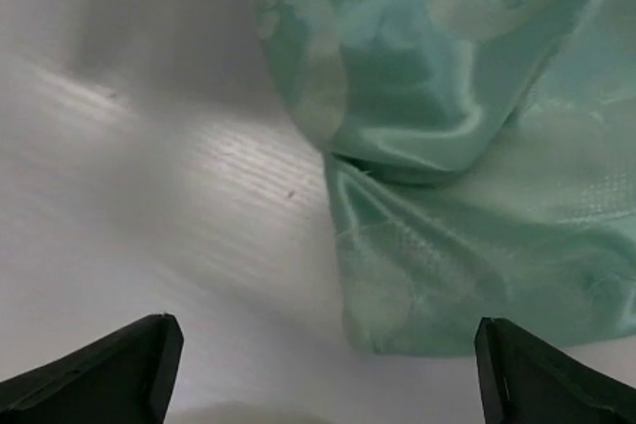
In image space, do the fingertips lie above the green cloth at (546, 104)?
no
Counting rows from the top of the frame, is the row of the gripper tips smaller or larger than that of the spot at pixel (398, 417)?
smaller
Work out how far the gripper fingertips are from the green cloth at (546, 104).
12.7 centimeters
